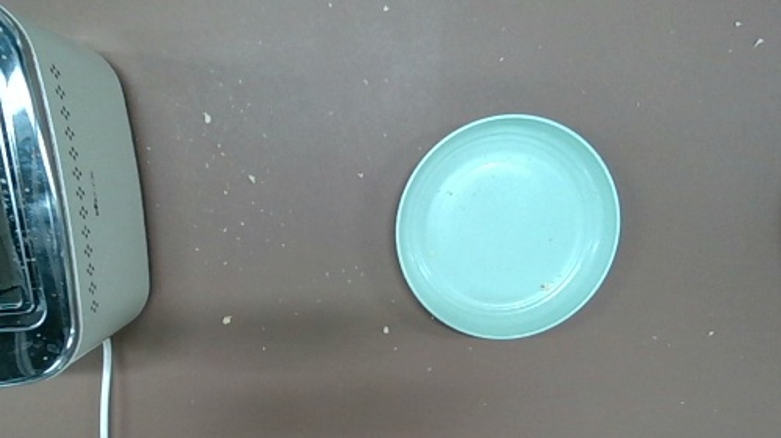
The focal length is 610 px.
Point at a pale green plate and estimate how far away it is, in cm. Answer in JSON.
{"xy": [507, 226], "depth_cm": 55.3}
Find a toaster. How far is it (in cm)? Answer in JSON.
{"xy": [10, 113], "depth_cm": 36.5}
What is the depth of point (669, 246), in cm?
56.1
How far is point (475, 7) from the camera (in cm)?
51.8
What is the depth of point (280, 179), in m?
0.55
